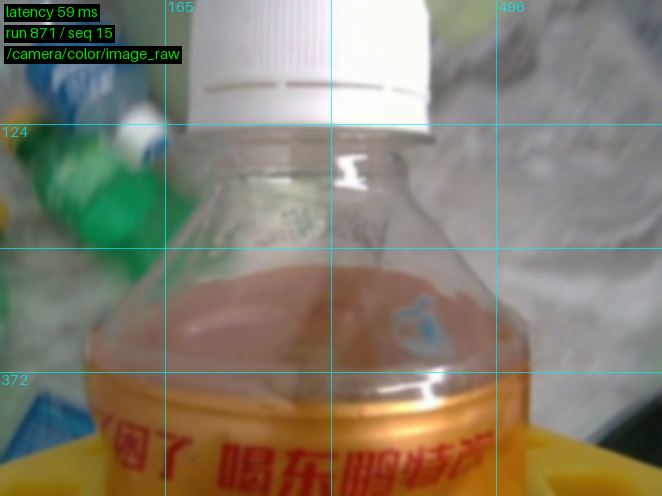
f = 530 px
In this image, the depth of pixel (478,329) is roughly 7 centimetres.
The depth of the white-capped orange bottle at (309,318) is 6 centimetres.
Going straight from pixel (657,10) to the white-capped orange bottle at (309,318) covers 76 centimetres.
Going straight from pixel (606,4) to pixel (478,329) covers 68 centimetres.
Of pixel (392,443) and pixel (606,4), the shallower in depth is pixel (392,443).
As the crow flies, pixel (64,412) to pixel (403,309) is 24 centimetres.
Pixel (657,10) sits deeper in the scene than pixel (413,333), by 58 centimetres.
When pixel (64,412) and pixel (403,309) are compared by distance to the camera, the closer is pixel (403,309).
